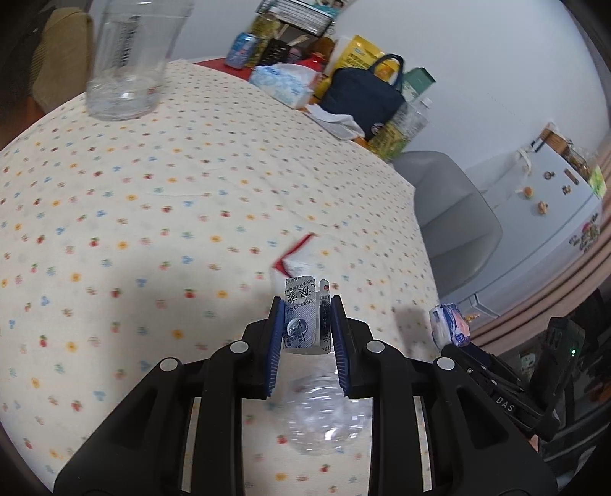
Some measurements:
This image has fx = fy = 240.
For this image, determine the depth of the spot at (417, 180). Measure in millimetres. 707
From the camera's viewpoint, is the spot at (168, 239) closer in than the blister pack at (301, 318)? nope
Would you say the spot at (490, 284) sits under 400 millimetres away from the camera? nope
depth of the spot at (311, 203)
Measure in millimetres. 294
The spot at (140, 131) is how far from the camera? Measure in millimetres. 205
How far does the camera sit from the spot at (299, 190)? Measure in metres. 0.295
